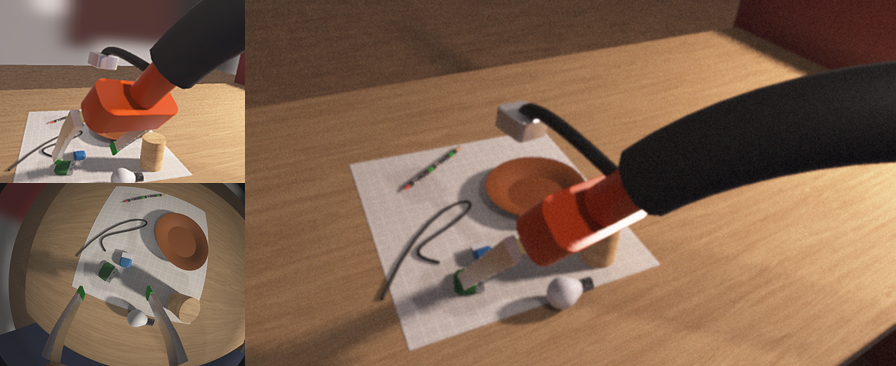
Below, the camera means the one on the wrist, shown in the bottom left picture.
i need the depth for the plate at (181, 241)
I need it in millimetres. Leave out the unit. 177
which one closer to camera, the pen at (144, 197) or the cylinder at (184, 307)? cylinder
Less than 81 mm between the lens and the bulb at (139, 319)? (Y/N) N
How far away does the plug at (107, 272) sit from the point where this was shot? I need it in millimetres. Leave out the unit. 194
From the camera's viewpoint, is the spot at pixel (31, 282) closer in than the spot at pixel (84, 252)? (Y/N) N
Distance between the bulb at (139, 319) and the cylinder at (184, 307) please
I need it in millimetres. Leave out the unit. 82
Does the spot at pixel (112, 294) sit beyond the 93 mm mark from the camera? (Y/N) Y
Guess how far the spot at pixel (52, 305) is from the lens. I need it in millimetres. Leave out the unit. 224
